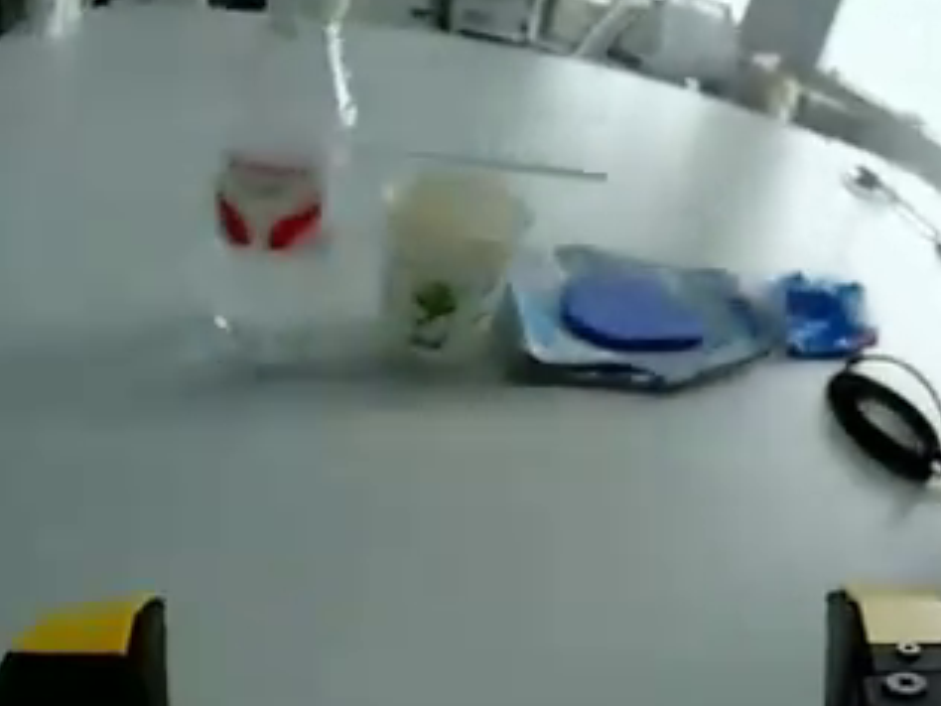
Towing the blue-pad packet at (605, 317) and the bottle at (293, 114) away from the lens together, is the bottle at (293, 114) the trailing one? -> Yes
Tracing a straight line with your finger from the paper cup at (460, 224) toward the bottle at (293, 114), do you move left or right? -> Left
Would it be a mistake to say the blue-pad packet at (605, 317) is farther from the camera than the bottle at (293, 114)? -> No
